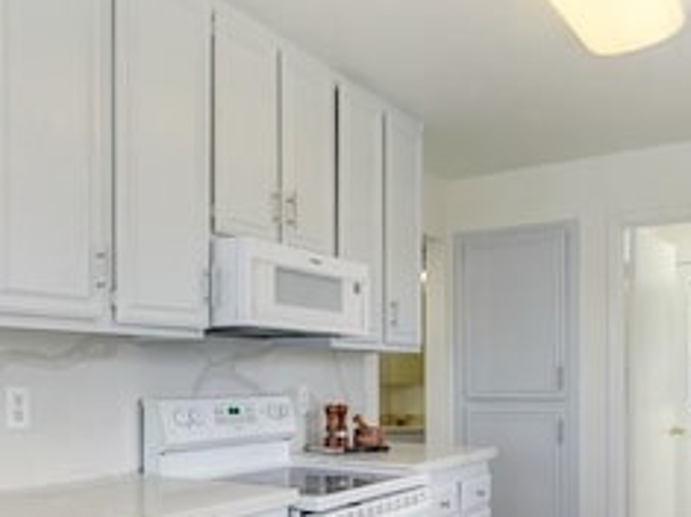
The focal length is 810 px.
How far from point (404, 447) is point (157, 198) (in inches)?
69.3

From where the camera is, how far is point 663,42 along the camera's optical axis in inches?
127

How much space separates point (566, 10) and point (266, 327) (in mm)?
1233

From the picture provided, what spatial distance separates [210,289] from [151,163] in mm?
423

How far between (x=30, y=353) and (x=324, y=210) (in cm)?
134

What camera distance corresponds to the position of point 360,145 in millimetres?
3421

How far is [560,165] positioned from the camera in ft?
15.6

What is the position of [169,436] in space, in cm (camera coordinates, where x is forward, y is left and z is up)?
(252, 58, -58)

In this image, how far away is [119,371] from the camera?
2.46 metres

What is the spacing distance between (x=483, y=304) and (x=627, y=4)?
2.41 m

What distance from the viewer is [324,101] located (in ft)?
10.5

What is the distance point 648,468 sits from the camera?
4.63 metres

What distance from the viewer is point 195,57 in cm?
248

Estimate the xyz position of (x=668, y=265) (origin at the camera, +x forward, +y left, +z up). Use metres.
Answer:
(5.20, -1.81, -0.09)

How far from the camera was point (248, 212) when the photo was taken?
2.65 m

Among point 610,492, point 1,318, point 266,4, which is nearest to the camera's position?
point 1,318

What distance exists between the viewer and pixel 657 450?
4846 millimetres

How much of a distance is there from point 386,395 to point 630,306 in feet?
7.10

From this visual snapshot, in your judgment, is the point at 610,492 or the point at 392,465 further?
the point at 610,492

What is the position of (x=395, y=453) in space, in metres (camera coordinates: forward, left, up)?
(3.25, -0.19, -0.79)

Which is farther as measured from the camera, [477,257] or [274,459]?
[477,257]

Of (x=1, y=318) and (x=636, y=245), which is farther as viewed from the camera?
(x=636, y=245)

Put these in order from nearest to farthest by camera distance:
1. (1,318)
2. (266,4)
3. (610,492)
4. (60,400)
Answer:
1. (1,318)
2. (60,400)
3. (266,4)
4. (610,492)
